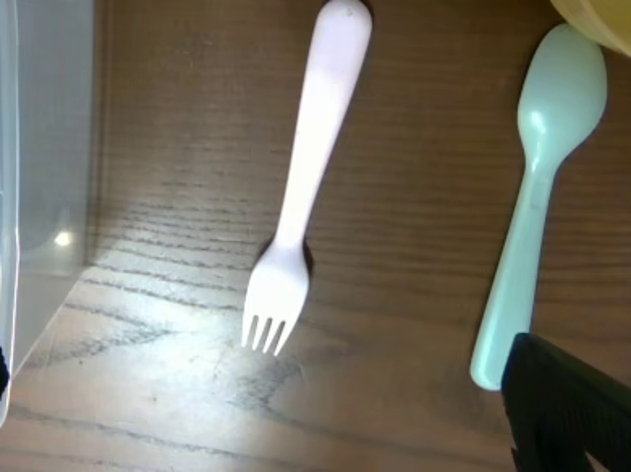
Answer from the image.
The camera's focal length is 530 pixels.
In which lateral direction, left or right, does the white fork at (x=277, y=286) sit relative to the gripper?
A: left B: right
B
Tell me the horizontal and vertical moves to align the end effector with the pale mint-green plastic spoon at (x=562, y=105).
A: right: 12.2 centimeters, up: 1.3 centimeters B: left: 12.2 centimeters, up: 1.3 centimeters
A
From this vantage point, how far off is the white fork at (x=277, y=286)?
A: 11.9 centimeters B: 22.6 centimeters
B
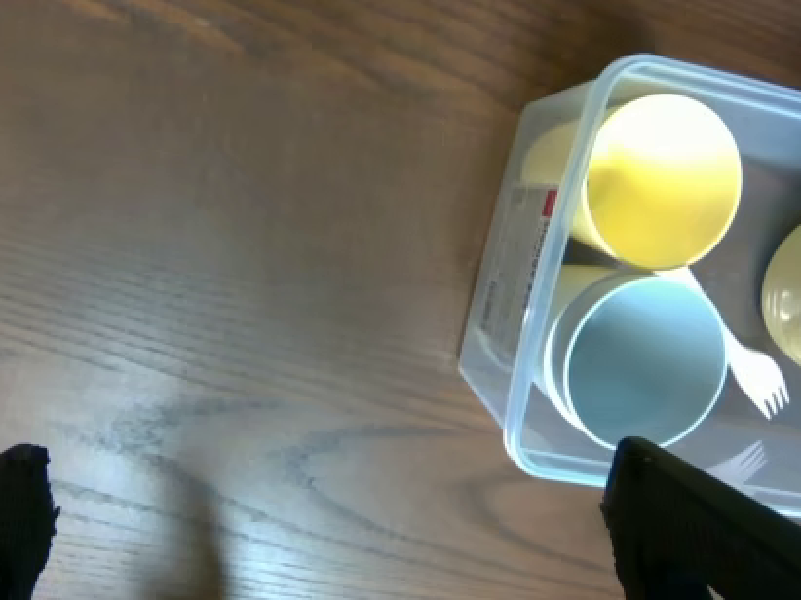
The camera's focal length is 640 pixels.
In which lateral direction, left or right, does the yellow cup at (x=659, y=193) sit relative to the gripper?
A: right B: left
A
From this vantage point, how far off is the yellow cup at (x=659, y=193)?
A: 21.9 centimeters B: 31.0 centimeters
B
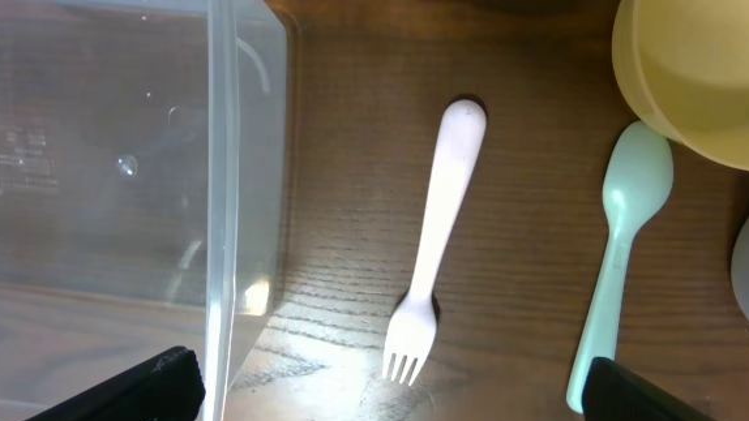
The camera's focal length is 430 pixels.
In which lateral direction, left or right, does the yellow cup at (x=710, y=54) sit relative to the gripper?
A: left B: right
B
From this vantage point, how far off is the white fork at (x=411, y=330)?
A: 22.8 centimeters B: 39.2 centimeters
A
